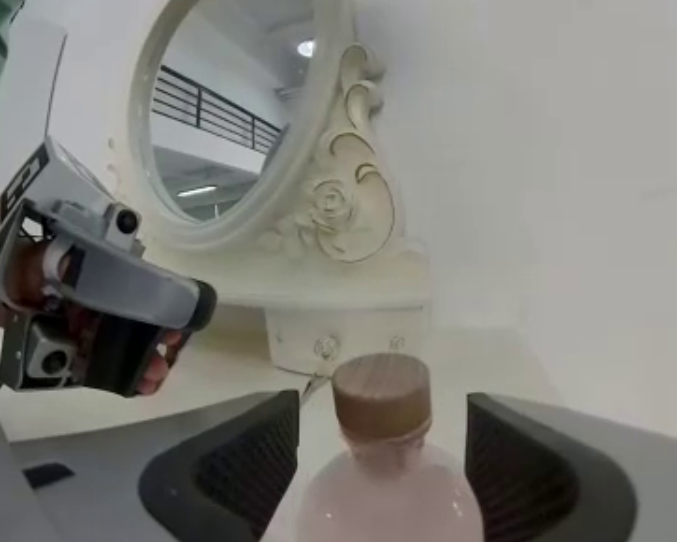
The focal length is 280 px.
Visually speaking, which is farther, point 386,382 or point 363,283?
point 363,283

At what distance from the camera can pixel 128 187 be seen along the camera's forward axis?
53.5 cm

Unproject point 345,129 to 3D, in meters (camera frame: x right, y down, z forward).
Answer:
(0.006, -0.195, 0.365)

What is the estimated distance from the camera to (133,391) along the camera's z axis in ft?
0.504

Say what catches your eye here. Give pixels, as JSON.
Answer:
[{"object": "oval mirror", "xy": [229, 96]}]

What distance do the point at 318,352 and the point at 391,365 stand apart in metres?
0.201

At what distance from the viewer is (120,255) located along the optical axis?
0.119 m

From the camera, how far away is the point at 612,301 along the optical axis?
291 millimetres

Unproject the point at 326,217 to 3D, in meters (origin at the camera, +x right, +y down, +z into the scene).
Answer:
(-0.017, -0.073, 0.385)

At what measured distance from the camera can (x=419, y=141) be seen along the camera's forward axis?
0.348 metres

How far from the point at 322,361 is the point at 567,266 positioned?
1.112ft

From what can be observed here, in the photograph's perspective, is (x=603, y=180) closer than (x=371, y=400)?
No

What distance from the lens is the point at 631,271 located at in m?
0.277

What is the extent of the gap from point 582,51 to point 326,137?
407mm

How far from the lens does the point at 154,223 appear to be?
1.701 feet

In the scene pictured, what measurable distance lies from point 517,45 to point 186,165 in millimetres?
640

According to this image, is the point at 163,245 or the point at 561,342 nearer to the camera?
the point at 561,342

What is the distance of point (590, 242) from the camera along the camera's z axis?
0.963 ft
